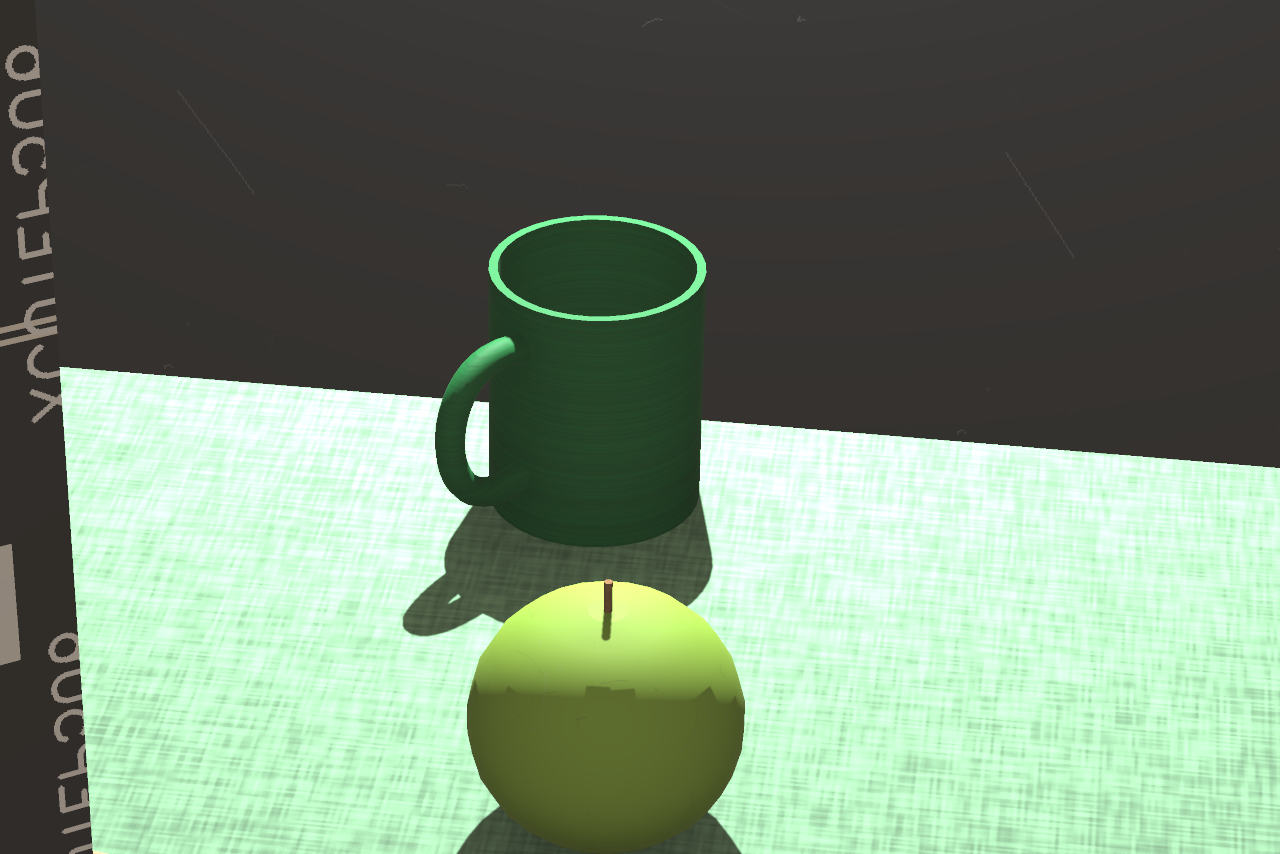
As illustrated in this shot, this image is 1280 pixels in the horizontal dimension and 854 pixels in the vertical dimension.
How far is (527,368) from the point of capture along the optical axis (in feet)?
4.165

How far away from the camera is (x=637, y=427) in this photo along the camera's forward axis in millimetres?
1275

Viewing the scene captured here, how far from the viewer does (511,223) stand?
1507 millimetres

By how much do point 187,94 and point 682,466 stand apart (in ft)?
1.012

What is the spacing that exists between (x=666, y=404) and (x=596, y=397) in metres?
0.026

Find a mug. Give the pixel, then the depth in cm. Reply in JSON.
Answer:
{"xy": [586, 383], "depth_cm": 126.3}

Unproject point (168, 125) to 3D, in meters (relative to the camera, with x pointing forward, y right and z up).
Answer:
(1.504, -0.183, 0.117)

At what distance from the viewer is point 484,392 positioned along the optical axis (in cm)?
154.9

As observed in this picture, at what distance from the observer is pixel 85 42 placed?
58.68 inches

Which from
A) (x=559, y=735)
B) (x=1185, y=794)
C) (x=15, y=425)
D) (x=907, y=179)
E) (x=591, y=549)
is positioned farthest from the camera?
(x=907, y=179)

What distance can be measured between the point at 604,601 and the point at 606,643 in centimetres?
1.5

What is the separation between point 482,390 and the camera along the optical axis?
154.8 centimetres

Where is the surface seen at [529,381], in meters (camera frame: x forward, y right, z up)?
(1.271, -0.036, 0.015)

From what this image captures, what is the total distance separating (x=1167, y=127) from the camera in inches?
57.09

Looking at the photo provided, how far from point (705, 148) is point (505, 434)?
22.8cm

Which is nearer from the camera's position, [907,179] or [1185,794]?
[1185,794]

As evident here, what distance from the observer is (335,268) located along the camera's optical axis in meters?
1.528

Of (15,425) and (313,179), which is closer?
(15,425)
